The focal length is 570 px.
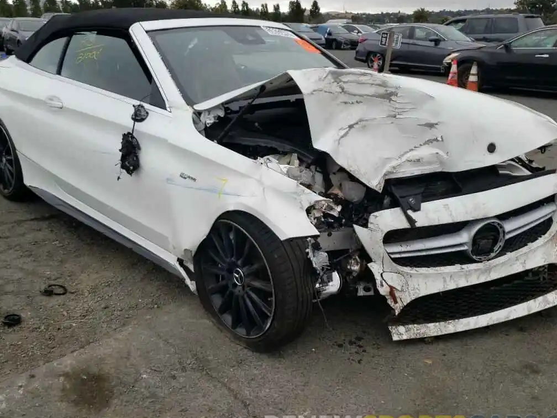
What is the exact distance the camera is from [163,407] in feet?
8.50

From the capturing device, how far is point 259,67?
398 centimetres

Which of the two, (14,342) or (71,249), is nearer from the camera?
(14,342)

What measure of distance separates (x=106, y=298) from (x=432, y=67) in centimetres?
1346

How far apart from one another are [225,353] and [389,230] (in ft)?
3.51

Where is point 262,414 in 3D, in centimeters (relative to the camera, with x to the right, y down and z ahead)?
(-7, 91, 255)

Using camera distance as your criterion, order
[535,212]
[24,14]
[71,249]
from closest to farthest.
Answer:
[535,212] < [71,249] < [24,14]

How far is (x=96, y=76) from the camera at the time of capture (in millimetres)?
3929

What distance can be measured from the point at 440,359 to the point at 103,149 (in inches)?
93.1

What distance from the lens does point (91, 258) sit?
13.5 ft

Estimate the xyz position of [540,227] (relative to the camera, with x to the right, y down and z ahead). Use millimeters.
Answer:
(1466, 103, 3204)

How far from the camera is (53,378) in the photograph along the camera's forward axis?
278 centimetres

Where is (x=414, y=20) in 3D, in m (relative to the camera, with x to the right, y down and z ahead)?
(12.19, -16.97, 50.70)

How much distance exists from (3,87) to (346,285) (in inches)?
140

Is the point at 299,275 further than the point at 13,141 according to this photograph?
No

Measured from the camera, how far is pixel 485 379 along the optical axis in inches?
109

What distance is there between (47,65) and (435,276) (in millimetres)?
3422

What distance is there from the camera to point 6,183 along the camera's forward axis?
16.6ft

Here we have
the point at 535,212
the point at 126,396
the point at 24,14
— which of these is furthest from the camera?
the point at 24,14

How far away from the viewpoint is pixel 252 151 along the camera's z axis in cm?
325

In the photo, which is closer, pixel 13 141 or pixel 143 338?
pixel 143 338

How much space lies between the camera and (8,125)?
15.4 ft

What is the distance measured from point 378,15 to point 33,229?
74516 mm
